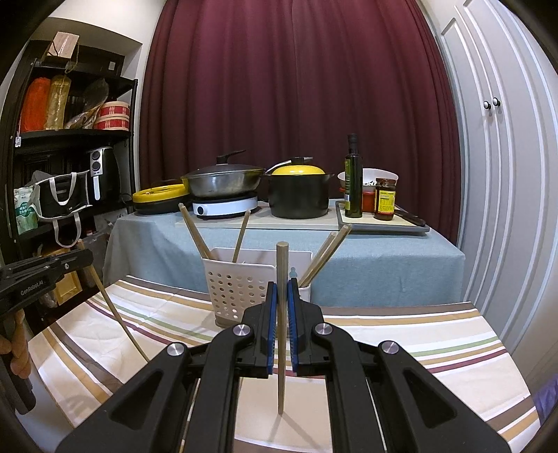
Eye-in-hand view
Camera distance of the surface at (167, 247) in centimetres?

65.7 cm

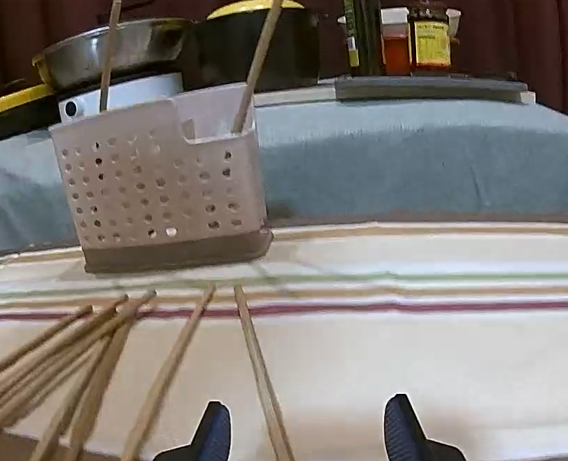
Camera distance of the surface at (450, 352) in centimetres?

21.4 cm

